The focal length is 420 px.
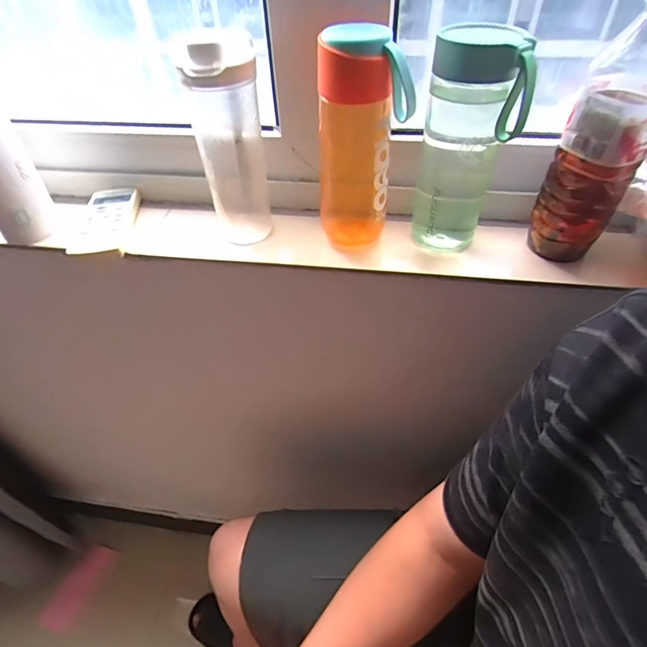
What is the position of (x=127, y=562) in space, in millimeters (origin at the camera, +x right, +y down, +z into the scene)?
(-512, 622, 1086)

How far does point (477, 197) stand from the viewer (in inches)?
17.54

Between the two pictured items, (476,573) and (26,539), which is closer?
(476,573)

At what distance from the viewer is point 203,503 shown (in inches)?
39.61

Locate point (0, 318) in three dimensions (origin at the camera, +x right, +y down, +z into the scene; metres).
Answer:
(-0.534, -0.008, 0.689)

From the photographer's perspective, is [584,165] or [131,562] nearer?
[584,165]

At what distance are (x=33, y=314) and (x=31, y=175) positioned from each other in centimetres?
32.3

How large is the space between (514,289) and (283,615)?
46.7 cm

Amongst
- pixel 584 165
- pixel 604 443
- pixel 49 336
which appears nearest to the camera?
pixel 604 443

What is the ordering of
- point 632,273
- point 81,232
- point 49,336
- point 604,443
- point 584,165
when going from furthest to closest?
point 49,336, point 81,232, point 632,273, point 584,165, point 604,443

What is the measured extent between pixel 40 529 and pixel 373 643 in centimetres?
86.5

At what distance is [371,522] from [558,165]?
0.483m

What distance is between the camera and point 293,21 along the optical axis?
425 millimetres

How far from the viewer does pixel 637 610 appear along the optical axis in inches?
8.90

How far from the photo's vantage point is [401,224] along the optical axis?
48.1cm

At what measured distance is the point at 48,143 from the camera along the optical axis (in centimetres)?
51.5

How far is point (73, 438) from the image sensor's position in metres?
0.921

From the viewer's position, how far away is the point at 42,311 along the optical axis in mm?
699

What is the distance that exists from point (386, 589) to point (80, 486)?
912 mm

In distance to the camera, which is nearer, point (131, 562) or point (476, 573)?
point (476, 573)

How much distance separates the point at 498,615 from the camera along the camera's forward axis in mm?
340

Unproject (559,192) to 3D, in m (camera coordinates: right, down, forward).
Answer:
(0.221, -0.122, 0.390)

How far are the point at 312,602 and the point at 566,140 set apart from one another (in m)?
0.563
